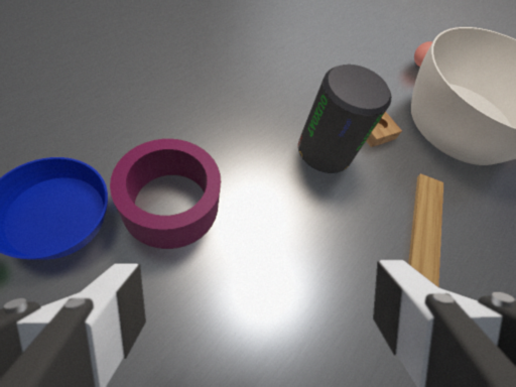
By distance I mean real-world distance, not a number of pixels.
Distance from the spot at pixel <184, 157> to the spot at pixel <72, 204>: 124 mm
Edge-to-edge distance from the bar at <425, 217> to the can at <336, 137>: 90 mm
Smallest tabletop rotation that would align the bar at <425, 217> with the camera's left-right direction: 70°
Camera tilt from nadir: 32°
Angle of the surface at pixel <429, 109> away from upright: 15°
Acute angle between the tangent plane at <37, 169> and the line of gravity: 17°
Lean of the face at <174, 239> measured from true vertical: 0°
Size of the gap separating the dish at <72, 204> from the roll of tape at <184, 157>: 6 mm
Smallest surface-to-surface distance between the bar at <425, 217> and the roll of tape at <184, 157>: 215 mm
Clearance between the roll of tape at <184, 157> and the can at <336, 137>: 118 mm
